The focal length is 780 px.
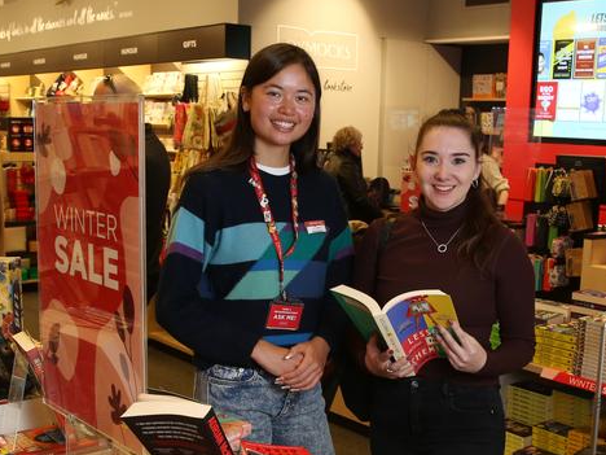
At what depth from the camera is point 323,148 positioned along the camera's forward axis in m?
7.71

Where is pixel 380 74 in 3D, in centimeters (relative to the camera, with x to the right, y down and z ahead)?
(81, -160, 818)

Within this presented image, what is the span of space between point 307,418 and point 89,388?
65cm

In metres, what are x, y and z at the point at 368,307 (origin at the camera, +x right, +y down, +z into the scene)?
(0.14, 0.17, 1.68)

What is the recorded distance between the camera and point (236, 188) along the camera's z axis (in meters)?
1.85

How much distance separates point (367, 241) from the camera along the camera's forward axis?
2.03 metres

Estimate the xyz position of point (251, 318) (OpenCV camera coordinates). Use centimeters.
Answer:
(-12, 22, 184)

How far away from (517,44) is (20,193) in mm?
5334

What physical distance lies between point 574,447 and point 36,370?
7.93ft

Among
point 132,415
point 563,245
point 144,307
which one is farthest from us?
point 563,245

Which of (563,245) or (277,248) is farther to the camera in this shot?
(563,245)

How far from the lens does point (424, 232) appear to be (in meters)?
1.98

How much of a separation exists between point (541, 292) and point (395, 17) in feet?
16.9

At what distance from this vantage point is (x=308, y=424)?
192cm

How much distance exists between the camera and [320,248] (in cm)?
195

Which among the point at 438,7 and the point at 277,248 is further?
the point at 438,7

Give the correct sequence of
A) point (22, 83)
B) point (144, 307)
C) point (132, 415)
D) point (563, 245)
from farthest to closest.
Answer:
point (22, 83), point (563, 245), point (144, 307), point (132, 415)

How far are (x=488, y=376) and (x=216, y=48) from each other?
487cm

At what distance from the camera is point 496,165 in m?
5.86

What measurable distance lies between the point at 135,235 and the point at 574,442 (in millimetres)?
2629

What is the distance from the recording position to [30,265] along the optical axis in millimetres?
8055

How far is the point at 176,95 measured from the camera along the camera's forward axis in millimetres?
7239

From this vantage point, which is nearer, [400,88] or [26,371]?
[26,371]
